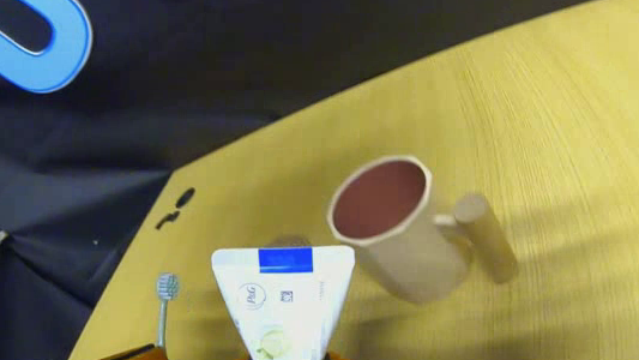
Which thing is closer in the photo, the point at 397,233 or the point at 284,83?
the point at 397,233

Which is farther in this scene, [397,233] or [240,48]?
[240,48]

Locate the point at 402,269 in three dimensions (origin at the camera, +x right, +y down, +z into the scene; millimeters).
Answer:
(56, 67, 245)

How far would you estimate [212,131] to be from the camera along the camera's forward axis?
732 millimetres

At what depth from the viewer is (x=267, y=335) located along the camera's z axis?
0.122 m

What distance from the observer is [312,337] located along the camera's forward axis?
123mm

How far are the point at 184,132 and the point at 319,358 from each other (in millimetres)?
693

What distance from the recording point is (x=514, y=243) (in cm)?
27.0

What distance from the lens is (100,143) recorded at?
718 millimetres

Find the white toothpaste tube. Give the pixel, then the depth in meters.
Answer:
(283, 315), 0.125 meters

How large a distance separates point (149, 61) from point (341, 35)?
12.63 inches

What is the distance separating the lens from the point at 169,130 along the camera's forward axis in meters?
0.725

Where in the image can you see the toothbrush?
[164,299]

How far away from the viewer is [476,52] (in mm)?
509

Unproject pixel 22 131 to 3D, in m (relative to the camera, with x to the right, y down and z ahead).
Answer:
(-0.656, -0.128, 0.663)

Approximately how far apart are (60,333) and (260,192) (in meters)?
0.843

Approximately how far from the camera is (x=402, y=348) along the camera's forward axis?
0.849 ft

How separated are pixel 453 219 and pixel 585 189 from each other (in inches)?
5.51

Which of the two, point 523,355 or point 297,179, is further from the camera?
point 297,179
